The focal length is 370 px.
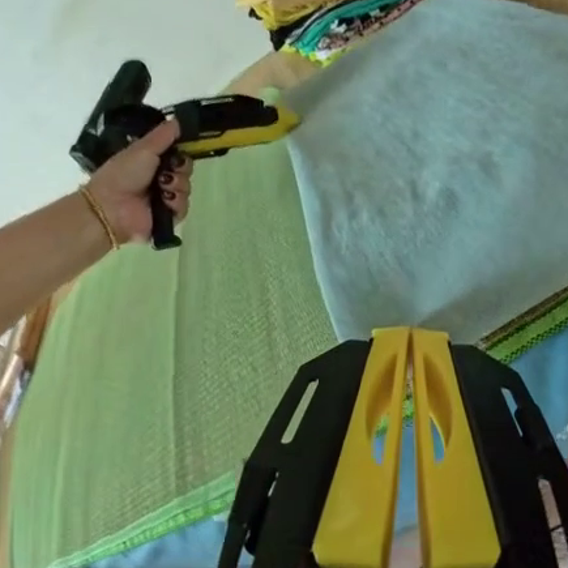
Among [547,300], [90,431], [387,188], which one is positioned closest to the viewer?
[547,300]

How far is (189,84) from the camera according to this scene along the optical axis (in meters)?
1.129

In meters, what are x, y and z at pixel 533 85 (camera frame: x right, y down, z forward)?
(0.196, -0.184, 0.246)

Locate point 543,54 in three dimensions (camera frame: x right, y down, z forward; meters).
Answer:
(0.218, -0.233, 0.255)

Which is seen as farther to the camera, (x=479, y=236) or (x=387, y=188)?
(x=387, y=188)

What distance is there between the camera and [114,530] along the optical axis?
0.391 meters

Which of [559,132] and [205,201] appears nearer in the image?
[559,132]

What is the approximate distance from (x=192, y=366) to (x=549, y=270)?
364mm

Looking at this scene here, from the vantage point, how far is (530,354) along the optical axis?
0.609ft

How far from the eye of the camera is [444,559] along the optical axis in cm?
4.8

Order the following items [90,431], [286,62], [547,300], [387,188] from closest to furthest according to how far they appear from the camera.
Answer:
[547,300] → [387,188] → [90,431] → [286,62]

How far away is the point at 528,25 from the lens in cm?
28.3

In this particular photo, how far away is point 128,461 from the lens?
1.384 ft

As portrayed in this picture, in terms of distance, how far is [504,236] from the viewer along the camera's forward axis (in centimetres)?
20.9

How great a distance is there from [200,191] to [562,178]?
61.4 centimetres

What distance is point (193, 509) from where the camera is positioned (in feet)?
1.019

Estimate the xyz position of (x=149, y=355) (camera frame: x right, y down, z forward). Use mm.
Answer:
(-190, 91, 504)

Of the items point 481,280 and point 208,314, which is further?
point 208,314

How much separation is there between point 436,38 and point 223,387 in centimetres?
44.6

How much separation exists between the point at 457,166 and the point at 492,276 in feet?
0.326

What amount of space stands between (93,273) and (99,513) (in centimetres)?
77.3

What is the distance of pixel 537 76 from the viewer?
248mm

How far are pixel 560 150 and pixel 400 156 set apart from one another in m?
0.134
